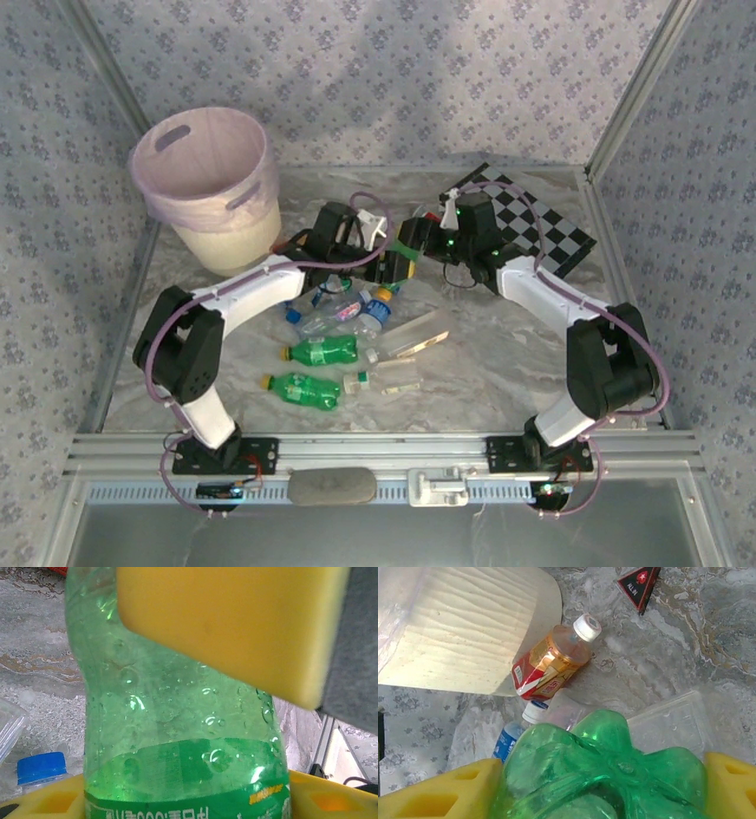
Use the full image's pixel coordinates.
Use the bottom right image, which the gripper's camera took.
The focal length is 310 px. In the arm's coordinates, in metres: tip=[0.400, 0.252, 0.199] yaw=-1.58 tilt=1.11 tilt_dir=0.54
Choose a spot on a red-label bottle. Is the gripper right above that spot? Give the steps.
Red-label bottle: pixel (550, 662)
Spot straight below the gripper: (599, 774)
Error right in the image ≈ -0.200 m
Error up in the image ≈ 0.139 m
Image right, in the arm's axes = (cos(yaw), sin(yaw)) = (cos(-1.58), sin(-1.58)) = (-0.009, -1.000)
Image up, in the arm's axes = (-sin(yaw), cos(yaw)) = (1.000, -0.009)
Move = error right · image right + error up · image up = -0.200 · (-0.009, -1.000) + 0.139 · (1.000, -0.009) = (0.141, 0.199) m
New position = tip + move = (0.400, 0.252) + (0.141, 0.199) = (0.541, 0.451) m
Distance to move = √(0.141² + 0.199²) = 0.244 m
Lined up (within 0.02 m)? 0.244 ≥ 0.02, so no
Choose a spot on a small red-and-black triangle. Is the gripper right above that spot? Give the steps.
Small red-and-black triangle: pixel (642, 583)
Spot straight below the gripper: (599, 774)
Error right in the image ≈ -0.091 m (measured parallel to the ground, though from here the point appears right of the landing spot)
Error up in the image ≈ 0.211 m
Image right, in the arm's axes = (cos(yaw), sin(yaw)) = (cos(-1.58), sin(-1.58)) = (-0.009, -1.000)
Image up, in the arm's axes = (-sin(yaw), cos(yaw)) = (1.000, -0.009)
Move = error right · image right + error up · image up = -0.091 · (-0.009, -1.000) + 0.211 · (1.000, -0.009) = (0.212, 0.089) m
New position = tip + move = (0.400, 0.252) + (0.212, 0.089) = (0.612, 0.341) m
Distance to move = √(0.212² + 0.089²) = 0.230 m
Lined up (within 0.02 m)? 0.230 ≥ 0.02, so no
